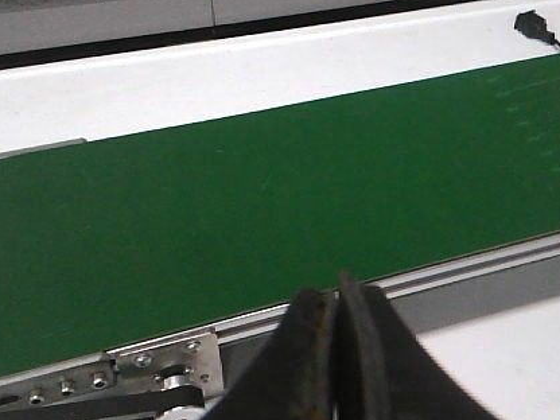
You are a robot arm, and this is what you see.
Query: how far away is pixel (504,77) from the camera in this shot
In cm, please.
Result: Around 45.1 cm
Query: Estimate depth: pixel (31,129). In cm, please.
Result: Around 53.3 cm
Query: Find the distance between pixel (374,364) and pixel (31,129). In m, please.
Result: Around 0.496 m
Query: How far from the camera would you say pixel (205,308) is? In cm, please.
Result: Around 34.3 cm
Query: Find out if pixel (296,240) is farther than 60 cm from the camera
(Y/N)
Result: N
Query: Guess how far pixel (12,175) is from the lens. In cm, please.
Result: Around 40.8 cm
